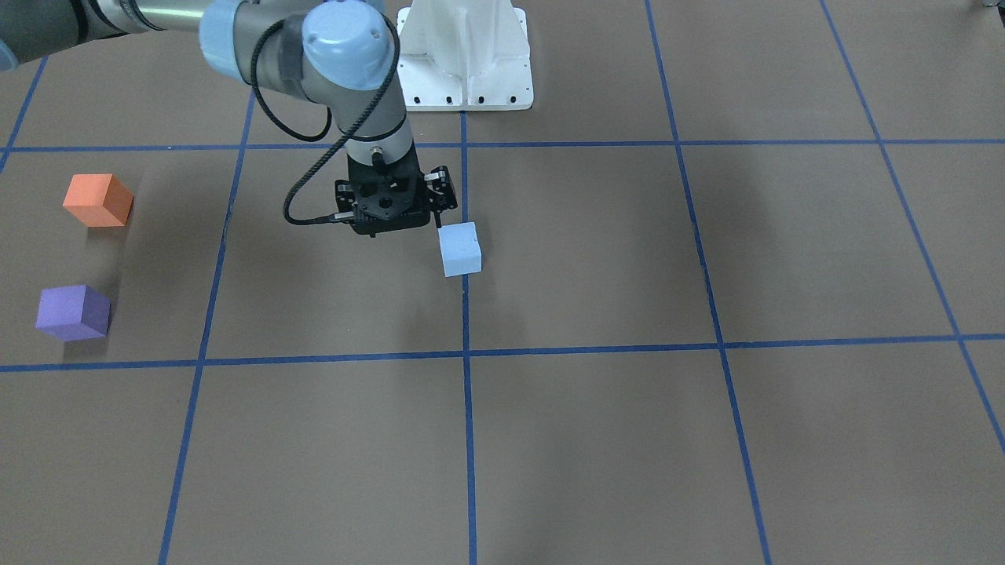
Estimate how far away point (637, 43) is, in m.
1.127
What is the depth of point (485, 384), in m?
0.816
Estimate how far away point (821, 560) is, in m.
0.740
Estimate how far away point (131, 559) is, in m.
0.701
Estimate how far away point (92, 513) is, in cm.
72.2
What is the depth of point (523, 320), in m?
0.858
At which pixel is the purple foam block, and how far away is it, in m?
(77, 312), 0.770 m
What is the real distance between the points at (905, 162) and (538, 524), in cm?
95.0
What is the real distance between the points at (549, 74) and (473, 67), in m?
0.157
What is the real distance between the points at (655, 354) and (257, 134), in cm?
79.2
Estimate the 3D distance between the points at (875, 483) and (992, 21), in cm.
109.4
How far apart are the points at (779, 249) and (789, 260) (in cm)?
2.6
